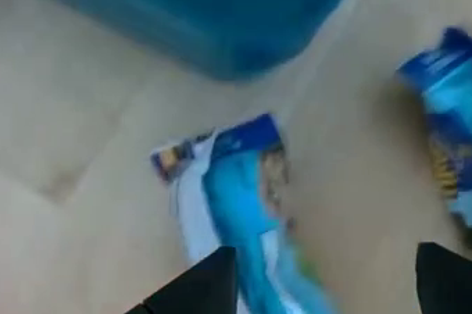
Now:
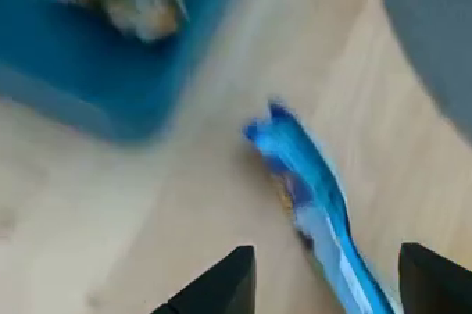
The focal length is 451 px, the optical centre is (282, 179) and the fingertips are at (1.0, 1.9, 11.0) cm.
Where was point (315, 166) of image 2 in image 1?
out of view
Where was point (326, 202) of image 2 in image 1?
out of view
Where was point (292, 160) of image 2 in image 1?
out of view
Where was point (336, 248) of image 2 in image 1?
out of view
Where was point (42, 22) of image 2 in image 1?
out of view
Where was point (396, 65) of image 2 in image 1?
out of view
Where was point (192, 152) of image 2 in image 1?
[317, 89]
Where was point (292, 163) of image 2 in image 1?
out of view
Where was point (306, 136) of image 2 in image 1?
out of view
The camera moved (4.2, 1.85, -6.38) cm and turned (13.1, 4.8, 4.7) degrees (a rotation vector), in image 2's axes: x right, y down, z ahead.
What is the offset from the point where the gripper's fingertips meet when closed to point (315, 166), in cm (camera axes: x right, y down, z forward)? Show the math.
In image 1: out of view, so can't triangulate
Depth by eye ≈ 20.2 cm
Right of the camera = (x - centre x) · depth / focal length = (315 - 282) · 20.2 / 451 = 1.5 cm
Down from the camera = (y - centre y) · depth / focal length = (166 - 179) · 20.2 / 451 = -0.6 cm
From the fingertips = (right, down, depth) - fingertips = (1.5, -0.6, 20.2) - (1.0, 1.9, 11.0) = (0.5, -2.5, 9.2) cm
Between the fingers? no
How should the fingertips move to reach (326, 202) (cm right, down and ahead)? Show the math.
In image 1: out of view, so can't triangulate
Depth by eye ≈ 20.0 cm
Right of the camera = (x - centre x) · depth / focal length = (326 - 282) · 20.0 / 451 = 2.0 cm
Down from the camera = (y - centre y) · depth / focal length = (202 - 179) · 20.0 / 451 = 1.0 cm
From the fingertips = (right, down, depth) - fingertips = (2.0, 1.0, 20.0) - (1.0, 1.9, 11.0) = (1.0, -0.9, 9.0) cm
Between the fingers? no
